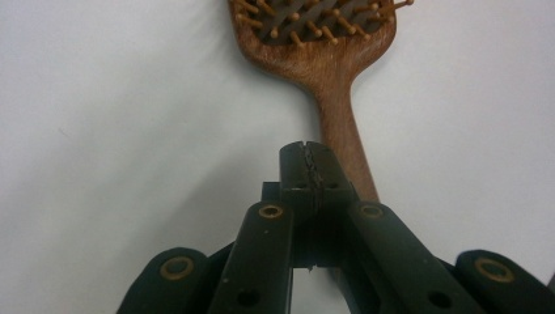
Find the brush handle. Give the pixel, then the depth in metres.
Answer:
(337, 123), 0.137 metres

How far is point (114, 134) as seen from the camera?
0.138m

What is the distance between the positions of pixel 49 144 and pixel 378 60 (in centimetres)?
17.3

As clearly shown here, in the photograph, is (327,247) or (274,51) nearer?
(327,247)

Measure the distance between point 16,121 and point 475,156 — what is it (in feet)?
0.776

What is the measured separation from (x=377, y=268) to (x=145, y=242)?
4.64 inches

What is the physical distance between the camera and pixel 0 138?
0.133m

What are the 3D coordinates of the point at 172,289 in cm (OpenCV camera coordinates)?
(-1.9, 2.4, 5.1)

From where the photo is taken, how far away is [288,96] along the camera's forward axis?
14.9 centimetres

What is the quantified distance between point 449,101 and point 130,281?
7.51 inches

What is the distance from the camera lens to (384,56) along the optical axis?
0.511 feet

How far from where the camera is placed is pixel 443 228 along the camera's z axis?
152 millimetres

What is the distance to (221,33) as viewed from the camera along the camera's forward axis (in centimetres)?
14.8

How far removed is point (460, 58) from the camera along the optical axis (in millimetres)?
160

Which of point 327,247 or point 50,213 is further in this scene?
point 50,213

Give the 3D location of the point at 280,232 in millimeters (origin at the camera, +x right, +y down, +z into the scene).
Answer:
(1, 17, 63)

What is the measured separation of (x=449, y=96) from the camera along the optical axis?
6.22 inches
